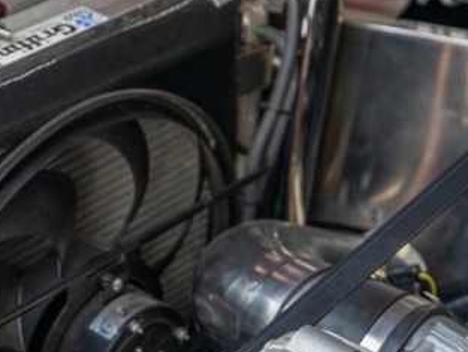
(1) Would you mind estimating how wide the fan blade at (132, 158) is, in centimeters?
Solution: About 5.3 centimeters.
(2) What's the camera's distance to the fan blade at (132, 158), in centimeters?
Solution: It's roughly 173.7 centimeters from the lens.
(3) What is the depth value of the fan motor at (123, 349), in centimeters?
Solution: Around 170.8 centimeters.
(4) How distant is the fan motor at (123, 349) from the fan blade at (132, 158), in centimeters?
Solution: About 16.6 centimeters, straight-line.
